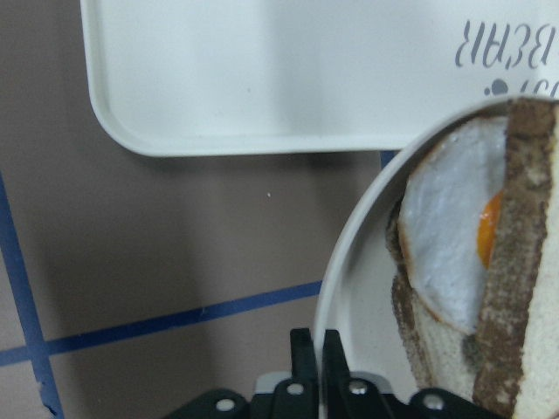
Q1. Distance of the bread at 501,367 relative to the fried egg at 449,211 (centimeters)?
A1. Roughly 6.5 centimetres.

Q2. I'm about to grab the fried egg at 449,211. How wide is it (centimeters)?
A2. I'd put it at 3.8 centimetres.

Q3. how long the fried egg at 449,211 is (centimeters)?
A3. About 8.0 centimetres, I think.

